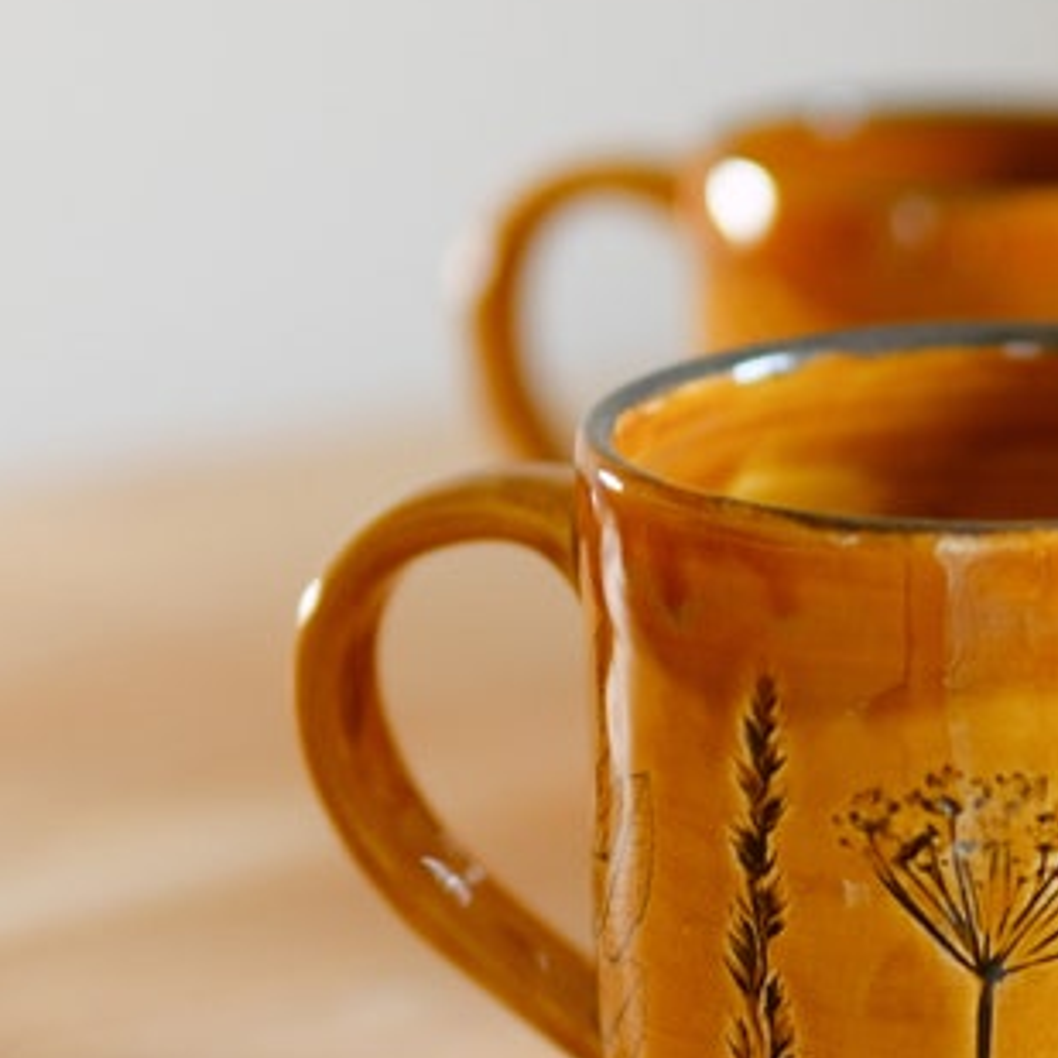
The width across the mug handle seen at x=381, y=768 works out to 3.3 centimeters.
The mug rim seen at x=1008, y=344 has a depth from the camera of 56.0 centimeters.
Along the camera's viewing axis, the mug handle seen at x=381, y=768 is 54.3 centimeters out.
